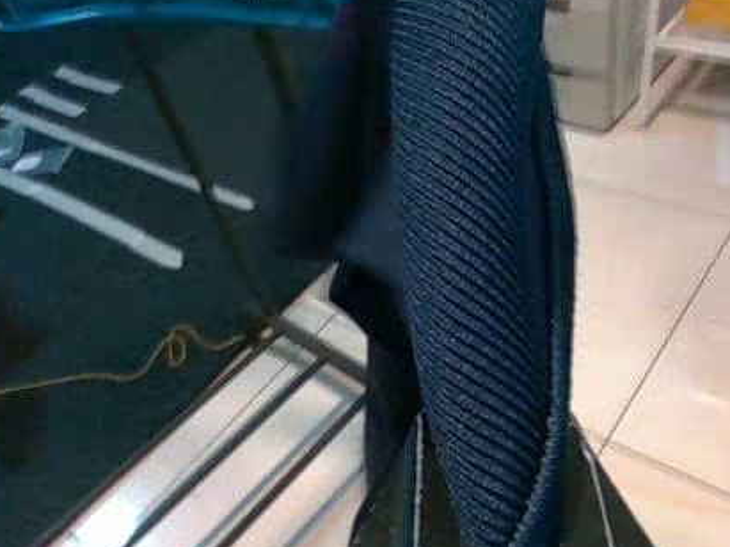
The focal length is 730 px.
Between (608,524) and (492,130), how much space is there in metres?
0.042

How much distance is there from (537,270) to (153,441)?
1.163 meters

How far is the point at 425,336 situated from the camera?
0.244 feet

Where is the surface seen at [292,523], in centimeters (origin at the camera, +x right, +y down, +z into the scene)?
(-10.1, 34.7, 100.1)

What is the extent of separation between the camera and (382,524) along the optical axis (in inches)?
2.84

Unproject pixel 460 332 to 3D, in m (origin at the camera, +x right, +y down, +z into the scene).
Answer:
(0.010, 0.006, 0.072)

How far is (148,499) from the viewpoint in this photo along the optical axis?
1.080 m

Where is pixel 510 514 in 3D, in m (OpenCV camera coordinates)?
(0.014, 0.024, 0.069)

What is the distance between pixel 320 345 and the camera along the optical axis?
1.072 m

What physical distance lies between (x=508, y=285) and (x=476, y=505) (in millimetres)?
22

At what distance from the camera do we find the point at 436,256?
7.4cm

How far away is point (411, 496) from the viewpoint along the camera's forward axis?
73mm

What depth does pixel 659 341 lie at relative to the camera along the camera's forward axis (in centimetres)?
111.7

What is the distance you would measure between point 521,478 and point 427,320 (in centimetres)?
1.8

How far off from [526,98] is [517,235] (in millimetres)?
16

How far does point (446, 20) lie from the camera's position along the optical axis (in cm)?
8.0

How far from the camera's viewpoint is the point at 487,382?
0.070m

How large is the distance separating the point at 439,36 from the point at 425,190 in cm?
1.8
